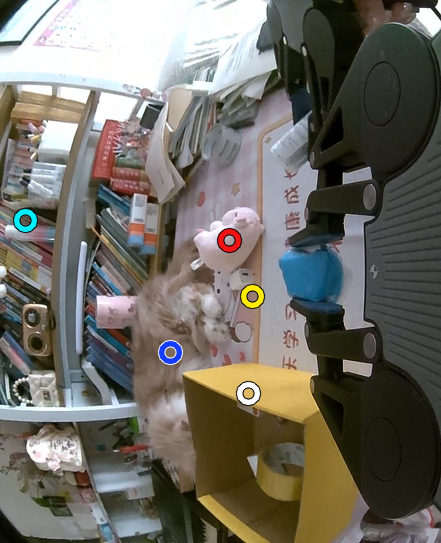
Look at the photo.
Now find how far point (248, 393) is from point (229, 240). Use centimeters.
21.4

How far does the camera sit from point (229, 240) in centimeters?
36.7

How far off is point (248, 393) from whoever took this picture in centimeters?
23.5

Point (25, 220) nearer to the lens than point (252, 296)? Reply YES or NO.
NO

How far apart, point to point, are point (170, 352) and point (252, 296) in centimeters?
22.1

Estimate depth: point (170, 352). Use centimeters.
48.7

